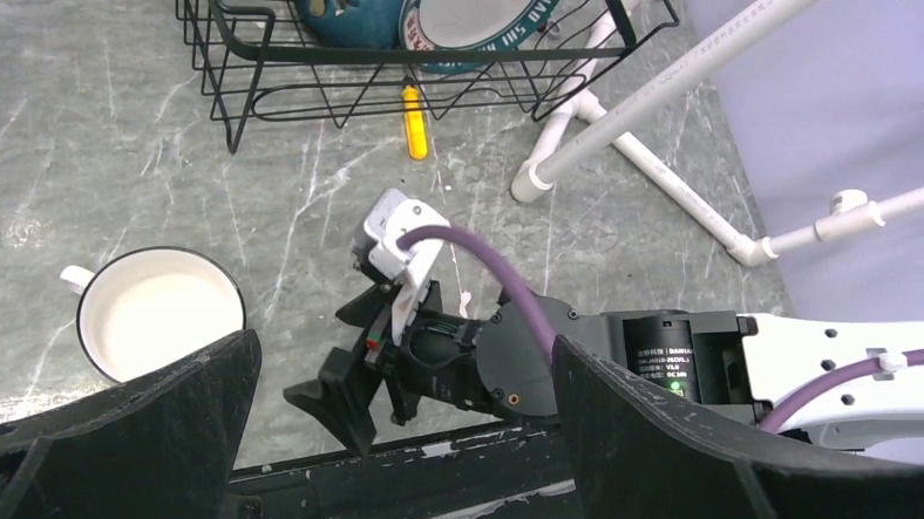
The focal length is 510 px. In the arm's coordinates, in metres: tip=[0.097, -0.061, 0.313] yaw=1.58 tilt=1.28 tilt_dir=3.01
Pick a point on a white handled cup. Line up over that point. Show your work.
White handled cup: pixel (162, 301)
Spot straight below the gripper: (251, 425)
Error right in the image: about -0.079 m
Error up in the image: about 0.080 m
Image right, in the arm's axes = (cos(yaw), sin(yaw)) = (cos(1.58), sin(1.58)) = (-0.009, 1.000)
Image up, in the arm's axes = (-sin(yaw), cos(yaw)) = (-1.000, -0.009)
Move = error right * image right + error up * image up = -0.079 * (-0.009, 1.000) + 0.080 * (-1.000, -0.009) = (-0.079, -0.080) m
New position = tip + move = (0.097, -0.061) + (-0.079, -0.080) = (0.018, -0.141) m
Distance to move = sqrt((-0.079)^2 + (-0.080)^2) = 0.112 m
Lined up before the move (within 0.02 m)? 0.112 >= 0.02, so no
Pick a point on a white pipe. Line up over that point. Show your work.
White pipe: pixel (687, 75)
Spot straight below the gripper: (251, 425)
Error right in the image: about 0.260 m
Error up in the image: about 0.260 m
Image right, in the arm's axes = (cos(yaw), sin(yaw)) = (cos(1.58), sin(1.58)) = (-0.009, 1.000)
Image up, in the arm's axes = (-sin(yaw), cos(yaw)) = (-1.000, -0.009)
Move = error right * image right + error up * image up = 0.260 * (-0.009, 1.000) + 0.260 * (-1.000, -0.009) = (-0.262, 0.258) m
New position = tip + move = (0.097, -0.061) + (-0.262, 0.258) = (-0.165, 0.197) m
Distance to move = sqrt((-0.262)^2 + 0.258^2) = 0.368 m
Lined up before the move (within 0.02 m)? 0.368 >= 0.02, so no
